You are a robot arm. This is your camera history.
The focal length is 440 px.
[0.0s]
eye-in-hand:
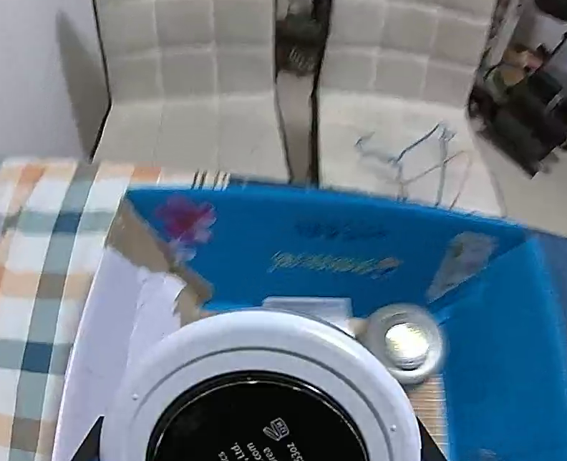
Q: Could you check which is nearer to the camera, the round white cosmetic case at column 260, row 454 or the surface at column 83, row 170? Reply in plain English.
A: From the camera's viewpoint, the closer of the round white cosmetic case at column 260, row 454 and the surface at column 83, row 170 is the round white cosmetic case at column 260, row 454.
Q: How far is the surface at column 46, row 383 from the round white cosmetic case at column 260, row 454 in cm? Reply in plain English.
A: Measured point to point, the surface at column 46, row 383 and the round white cosmetic case at column 260, row 454 are 32.8 cm apart.
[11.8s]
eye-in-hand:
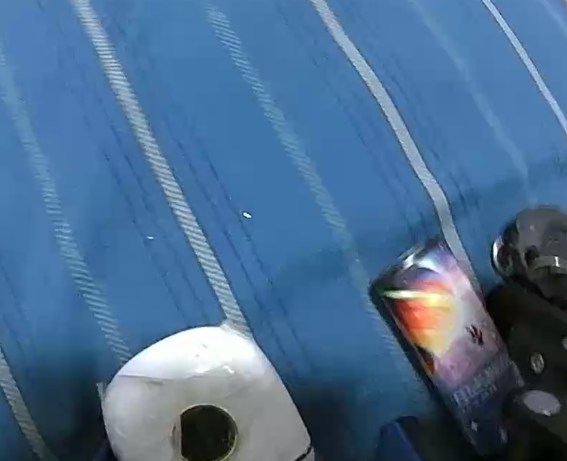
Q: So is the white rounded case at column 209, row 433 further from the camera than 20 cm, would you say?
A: No
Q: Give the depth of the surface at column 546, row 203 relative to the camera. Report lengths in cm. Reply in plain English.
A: From the lens, the surface at column 546, row 203 is about 13.1 cm away.
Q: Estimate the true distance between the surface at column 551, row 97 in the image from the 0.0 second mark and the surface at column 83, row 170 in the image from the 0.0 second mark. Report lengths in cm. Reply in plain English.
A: The Euclidean distance from the surface at column 551, row 97 in the image from the 0.0 second mark to the surface at column 83, row 170 in the image from the 0.0 second mark measures 162.3 cm.
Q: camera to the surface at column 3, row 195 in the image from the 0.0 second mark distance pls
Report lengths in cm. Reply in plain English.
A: The camera is separated from the surface at column 3, row 195 in the image from the 0.0 second mark by 43.0 cm.
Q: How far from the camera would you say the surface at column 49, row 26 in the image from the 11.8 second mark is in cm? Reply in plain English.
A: The z-distance from the camera to the surface at column 49, row 26 in the image from the 11.8 second mark is 11.8 cm.
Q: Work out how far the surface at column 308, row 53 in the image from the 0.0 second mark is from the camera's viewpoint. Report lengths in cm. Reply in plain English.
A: Measured from the camera, the surface at column 308, row 53 in the image from the 0.0 second mark is 172.3 cm away.
